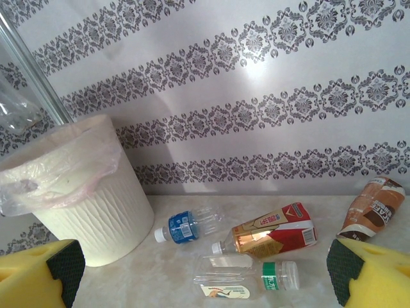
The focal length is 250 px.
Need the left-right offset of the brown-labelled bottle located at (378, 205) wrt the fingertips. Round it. Right: 28 cm.
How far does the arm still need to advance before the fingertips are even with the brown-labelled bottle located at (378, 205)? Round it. Approximately 26 cm.
